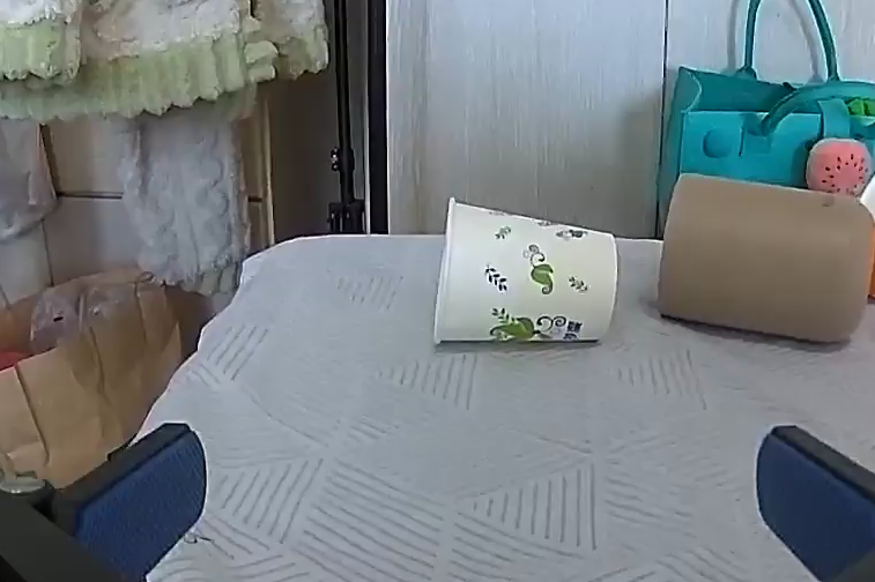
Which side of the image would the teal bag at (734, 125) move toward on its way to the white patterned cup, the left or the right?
left

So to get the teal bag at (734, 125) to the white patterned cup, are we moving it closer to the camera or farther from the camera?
closer

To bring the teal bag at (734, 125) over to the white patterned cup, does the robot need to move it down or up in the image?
down

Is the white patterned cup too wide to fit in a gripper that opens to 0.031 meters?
Yep.

